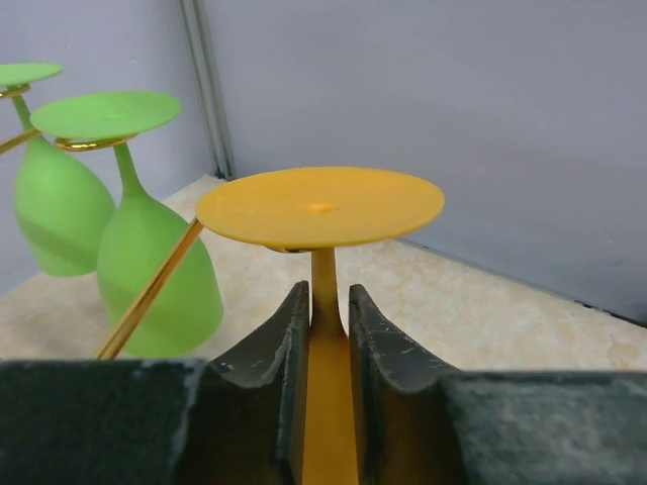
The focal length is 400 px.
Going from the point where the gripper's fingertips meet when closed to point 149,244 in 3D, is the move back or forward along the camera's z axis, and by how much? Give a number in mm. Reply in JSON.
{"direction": "forward", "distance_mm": 110}

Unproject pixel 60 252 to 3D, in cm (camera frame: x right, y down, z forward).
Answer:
(-24.3, 0.8, 35.3)

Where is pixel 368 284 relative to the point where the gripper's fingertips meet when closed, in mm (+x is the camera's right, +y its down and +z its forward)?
(50, 33, 354)

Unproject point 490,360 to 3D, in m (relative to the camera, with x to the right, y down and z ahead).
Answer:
(0.170, 0.123, 0.411)

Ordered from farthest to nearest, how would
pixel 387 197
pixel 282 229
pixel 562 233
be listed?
pixel 562 233 → pixel 387 197 → pixel 282 229

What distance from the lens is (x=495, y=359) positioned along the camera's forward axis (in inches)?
16.21

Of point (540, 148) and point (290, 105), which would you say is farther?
point (290, 105)

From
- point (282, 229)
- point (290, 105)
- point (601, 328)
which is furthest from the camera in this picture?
point (290, 105)

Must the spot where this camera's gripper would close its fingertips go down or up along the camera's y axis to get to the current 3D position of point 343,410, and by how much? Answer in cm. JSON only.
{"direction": "down", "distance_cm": 3.7}

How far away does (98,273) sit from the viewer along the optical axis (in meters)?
0.27

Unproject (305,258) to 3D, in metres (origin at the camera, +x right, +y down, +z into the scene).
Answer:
(-0.032, 0.021, 0.547)

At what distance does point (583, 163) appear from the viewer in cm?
44.2

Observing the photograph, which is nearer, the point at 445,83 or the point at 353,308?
the point at 353,308

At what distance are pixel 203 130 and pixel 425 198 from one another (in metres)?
0.69

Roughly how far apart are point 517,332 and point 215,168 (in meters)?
0.60

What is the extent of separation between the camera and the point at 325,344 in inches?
5.14

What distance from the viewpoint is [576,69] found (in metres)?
0.40

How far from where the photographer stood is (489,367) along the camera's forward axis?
404 millimetres

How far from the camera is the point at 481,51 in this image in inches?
17.29

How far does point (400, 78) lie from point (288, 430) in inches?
19.95

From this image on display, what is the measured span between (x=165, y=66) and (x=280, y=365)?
0.68 m

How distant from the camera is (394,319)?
45.8cm

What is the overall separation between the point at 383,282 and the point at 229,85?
17.32 inches

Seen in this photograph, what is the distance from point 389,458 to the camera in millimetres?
63

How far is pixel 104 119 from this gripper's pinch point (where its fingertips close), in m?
0.16

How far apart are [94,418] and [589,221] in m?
0.55

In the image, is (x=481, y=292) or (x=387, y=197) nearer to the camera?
(x=387, y=197)
